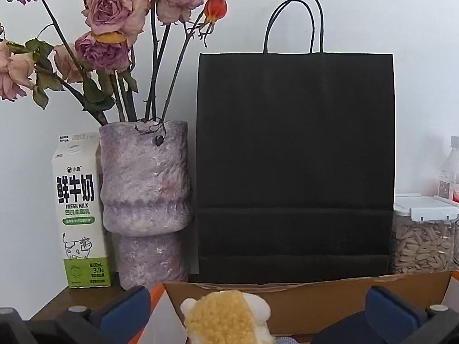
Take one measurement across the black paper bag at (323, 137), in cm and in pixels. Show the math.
True span ≈ 24.9 cm
Opposite edges: (196, 139), (394, 137)
Span in the image = sqrt((394 - 196)^2 + (139 - 137)^2) = 198 px
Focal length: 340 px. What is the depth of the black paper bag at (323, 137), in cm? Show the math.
Distance = focal length * true span / span in the image = 340 * 24.9 / 198 = 42.8 cm
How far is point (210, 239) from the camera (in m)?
0.433
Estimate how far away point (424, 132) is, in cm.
51.2
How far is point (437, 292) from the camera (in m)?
0.342
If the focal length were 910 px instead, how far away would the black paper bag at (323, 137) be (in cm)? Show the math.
Distance = focal length * true span / span in the image = 910 * 24.9 / 198 = 114.4 cm
